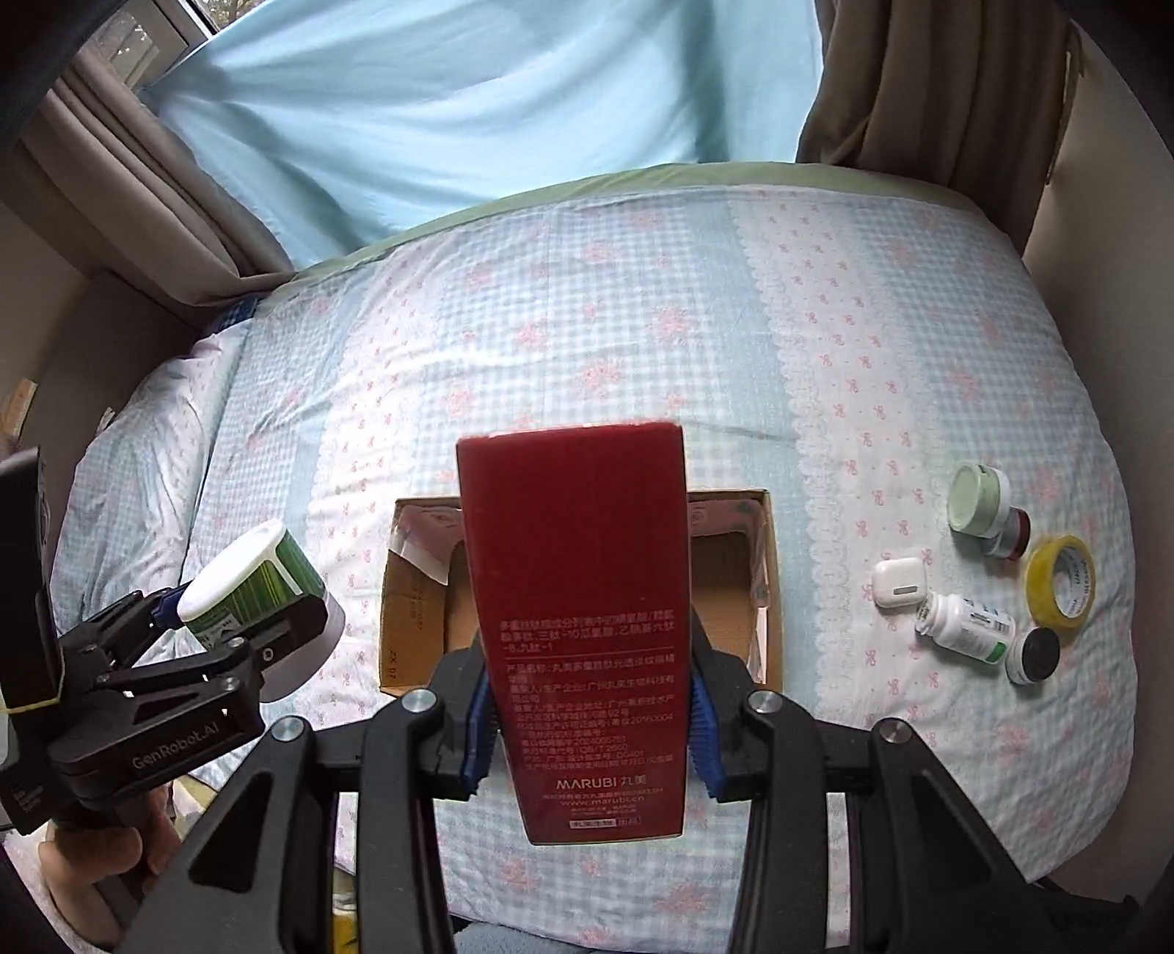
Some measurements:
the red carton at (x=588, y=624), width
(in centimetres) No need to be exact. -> About 4 cm
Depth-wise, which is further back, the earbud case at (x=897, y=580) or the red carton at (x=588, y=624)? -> The earbud case
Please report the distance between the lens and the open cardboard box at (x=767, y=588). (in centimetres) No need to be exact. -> About 30 cm
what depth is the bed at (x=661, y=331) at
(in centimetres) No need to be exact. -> About 48 cm
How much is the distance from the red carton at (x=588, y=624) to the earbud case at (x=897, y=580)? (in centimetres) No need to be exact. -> About 38 cm
